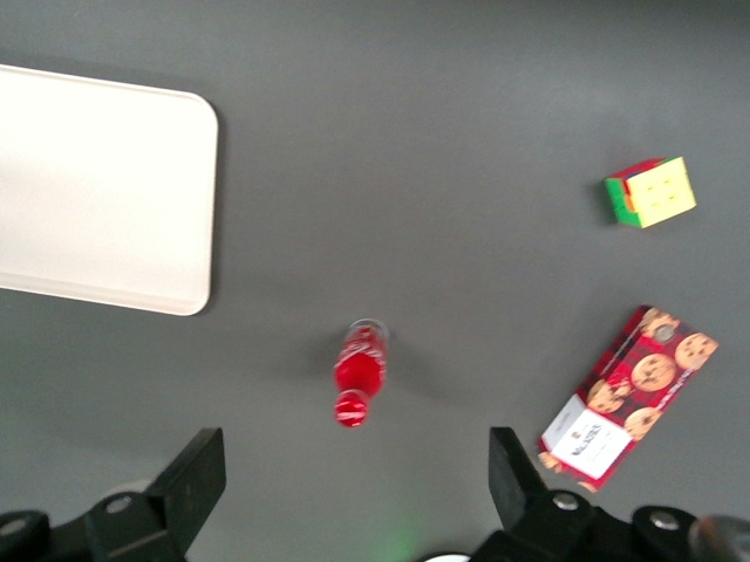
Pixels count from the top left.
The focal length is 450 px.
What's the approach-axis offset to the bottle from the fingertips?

Roughly 29.5 cm.

